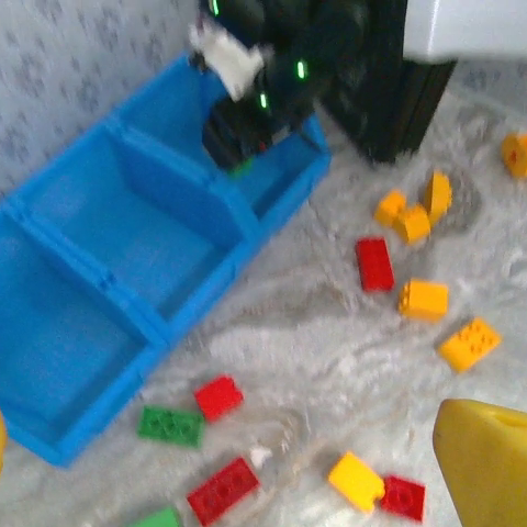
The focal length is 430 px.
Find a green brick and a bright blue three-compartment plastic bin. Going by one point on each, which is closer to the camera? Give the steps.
Green brick: at (177, 427), depth ≈ 43.0 cm
Bright blue three-compartment plastic bin: at (55, 304), depth ≈ 52.9 cm
Comparison: 43.0 < 52.9
Closer: green brick
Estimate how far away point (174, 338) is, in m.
0.44
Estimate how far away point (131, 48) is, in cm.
57.5
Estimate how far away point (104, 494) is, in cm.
42.2
